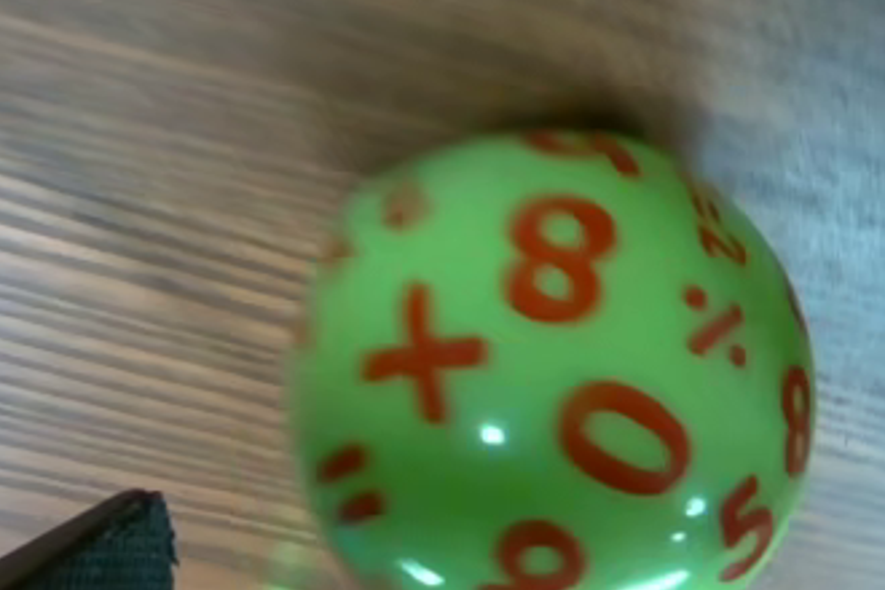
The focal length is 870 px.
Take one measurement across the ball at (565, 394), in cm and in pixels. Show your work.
Real size ≈ 5.6 cm
Edges: (290, 394), (813, 394)
Size in the image = 813 − 290 = 523 px
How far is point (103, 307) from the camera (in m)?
0.15
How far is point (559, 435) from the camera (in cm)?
8.0
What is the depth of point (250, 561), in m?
0.21
